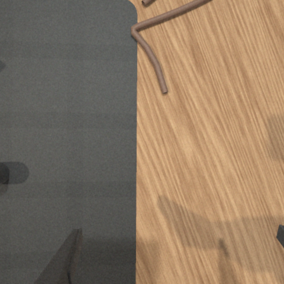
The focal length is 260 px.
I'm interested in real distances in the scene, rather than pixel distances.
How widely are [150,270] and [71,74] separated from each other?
0.173 metres

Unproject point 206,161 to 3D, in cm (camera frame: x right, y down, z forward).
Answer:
(5.5, 1.7, 21.9)

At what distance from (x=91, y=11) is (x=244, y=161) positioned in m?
0.179

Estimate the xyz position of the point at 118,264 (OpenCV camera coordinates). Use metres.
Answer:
(-0.019, 0.101, 0.210)

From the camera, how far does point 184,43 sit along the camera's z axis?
21.7 cm

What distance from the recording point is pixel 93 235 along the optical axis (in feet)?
0.682

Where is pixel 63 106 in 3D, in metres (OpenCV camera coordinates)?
(-0.064, -0.028, 0.205)

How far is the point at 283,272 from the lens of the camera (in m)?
0.227

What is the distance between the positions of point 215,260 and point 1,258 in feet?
0.572

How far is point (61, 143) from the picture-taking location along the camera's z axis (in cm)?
20.5

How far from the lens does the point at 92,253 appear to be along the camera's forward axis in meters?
0.208

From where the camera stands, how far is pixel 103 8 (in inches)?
8.24

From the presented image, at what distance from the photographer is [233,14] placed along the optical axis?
0.222 meters

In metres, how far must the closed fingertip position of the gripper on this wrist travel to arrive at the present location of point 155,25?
0.166

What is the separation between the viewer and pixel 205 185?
0.718ft

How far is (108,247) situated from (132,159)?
7.4cm

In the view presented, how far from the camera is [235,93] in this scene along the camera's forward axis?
0.729 feet

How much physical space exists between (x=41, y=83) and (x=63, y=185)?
0.084 metres

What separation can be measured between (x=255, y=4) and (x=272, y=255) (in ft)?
0.713
